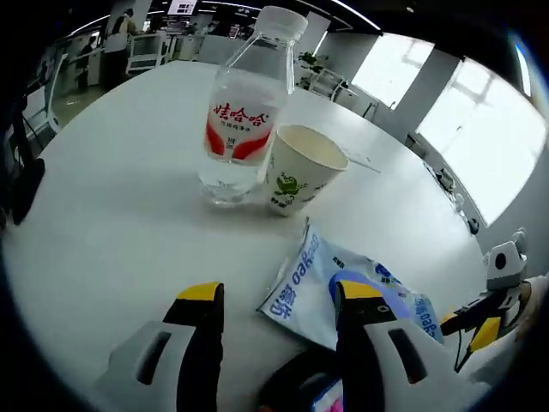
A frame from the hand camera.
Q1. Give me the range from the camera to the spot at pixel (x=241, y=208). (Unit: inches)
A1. 7.2 inches

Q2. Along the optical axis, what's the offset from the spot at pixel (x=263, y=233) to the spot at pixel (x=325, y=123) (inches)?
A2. 12.0 inches

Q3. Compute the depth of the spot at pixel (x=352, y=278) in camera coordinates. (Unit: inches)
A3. 6.3 inches

